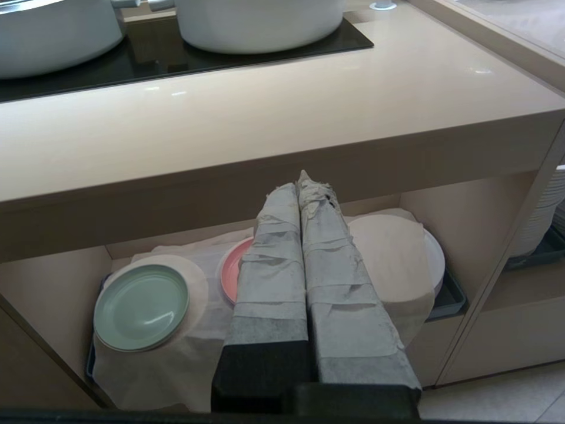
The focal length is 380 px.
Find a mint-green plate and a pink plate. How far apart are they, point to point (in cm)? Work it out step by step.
Mint-green plate: at (143, 301), depth ≈ 76.6 cm
Pink plate: at (227, 267), depth ≈ 80.4 cm
Offset in the image plane ≈ 17.8 cm
Depth offset = 80.4 - 76.6 = 3.8 cm
Straight-line distance = sqrt(offset in the image plane^2 + depth offset^2) = sqrt(17.8^2 + 3.8^2) = 18.2 cm
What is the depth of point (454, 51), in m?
0.590
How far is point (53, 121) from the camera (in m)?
0.527
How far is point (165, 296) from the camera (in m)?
0.765
